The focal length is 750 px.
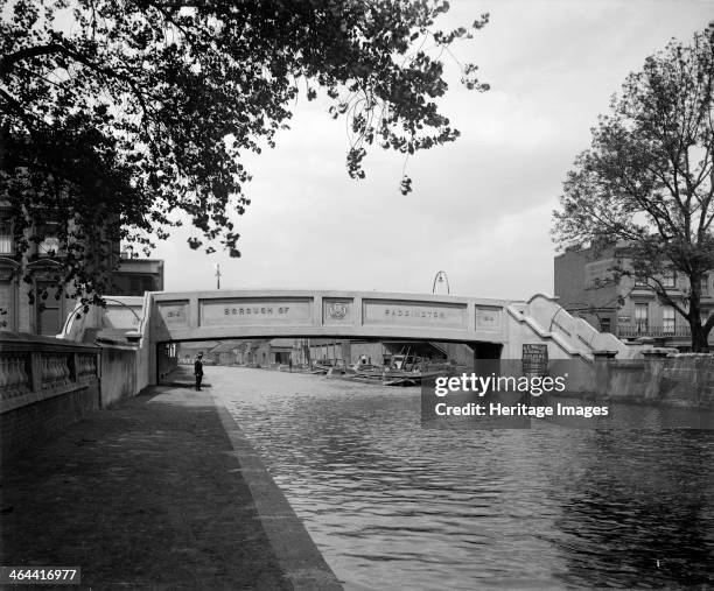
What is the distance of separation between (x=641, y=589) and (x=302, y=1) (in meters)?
7.05

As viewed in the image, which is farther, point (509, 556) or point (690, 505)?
point (690, 505)

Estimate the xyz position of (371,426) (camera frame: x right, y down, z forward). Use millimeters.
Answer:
(364, 3264, 18859)

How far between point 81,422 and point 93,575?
11.1m

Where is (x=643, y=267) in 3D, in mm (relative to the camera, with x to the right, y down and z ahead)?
(11187, -1094, 29484)

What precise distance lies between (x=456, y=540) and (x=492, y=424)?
12.7 metres

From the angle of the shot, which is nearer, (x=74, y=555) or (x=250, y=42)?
(x=74, y=555)

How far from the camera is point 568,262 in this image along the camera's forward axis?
6519 centimetres

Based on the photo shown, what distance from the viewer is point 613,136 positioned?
30.0 meters

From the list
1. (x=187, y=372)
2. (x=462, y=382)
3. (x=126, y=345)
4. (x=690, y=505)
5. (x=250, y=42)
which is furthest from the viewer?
(x=187, y=372)

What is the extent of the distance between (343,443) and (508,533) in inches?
312

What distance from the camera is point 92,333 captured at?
31.1 metres

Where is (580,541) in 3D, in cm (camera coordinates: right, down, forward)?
(199, 219, 672)

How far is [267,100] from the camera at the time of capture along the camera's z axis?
12445mm

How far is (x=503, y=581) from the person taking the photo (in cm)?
550

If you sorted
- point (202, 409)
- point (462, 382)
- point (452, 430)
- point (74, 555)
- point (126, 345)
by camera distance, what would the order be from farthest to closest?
point (462, 382)
point (126, 345)
point (202, 409)
point (452, 430)
point (74, 555)

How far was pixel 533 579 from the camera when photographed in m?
5.53

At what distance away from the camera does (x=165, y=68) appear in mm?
12156

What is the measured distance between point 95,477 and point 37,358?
350 cm

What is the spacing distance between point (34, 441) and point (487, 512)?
7.18 metres

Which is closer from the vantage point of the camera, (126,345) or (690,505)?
(690,505)

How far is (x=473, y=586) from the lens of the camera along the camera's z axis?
533 centimetres

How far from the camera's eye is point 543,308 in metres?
37.2
